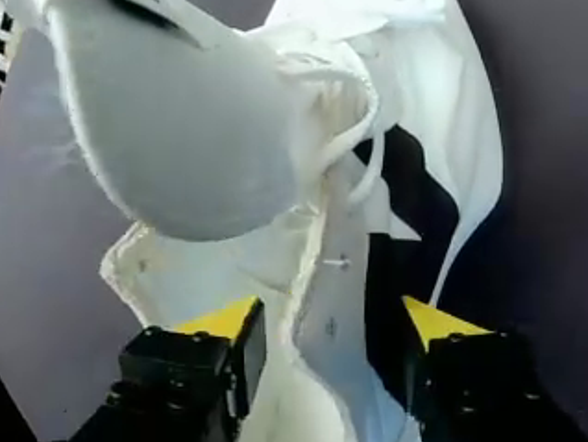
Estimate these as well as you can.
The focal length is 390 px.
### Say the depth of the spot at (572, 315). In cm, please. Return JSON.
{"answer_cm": 13.7}

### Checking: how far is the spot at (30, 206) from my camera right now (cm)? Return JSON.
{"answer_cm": 41.6}

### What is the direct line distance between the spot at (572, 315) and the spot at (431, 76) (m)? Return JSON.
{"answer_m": 0.121}

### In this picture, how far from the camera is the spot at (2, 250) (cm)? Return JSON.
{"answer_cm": 47.8}

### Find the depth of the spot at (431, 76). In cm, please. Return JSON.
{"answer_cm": 12.2}

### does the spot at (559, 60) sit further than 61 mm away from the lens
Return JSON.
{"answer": true}

